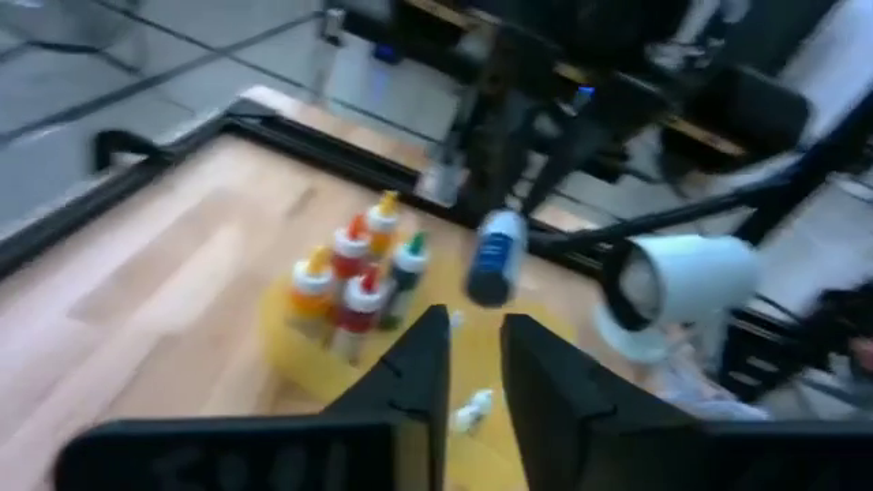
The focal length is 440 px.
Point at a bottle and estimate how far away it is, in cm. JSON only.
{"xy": [494, 257], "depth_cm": 15.7}
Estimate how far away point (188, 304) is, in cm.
39.0
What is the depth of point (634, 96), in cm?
17.6
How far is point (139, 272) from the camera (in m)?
0.396
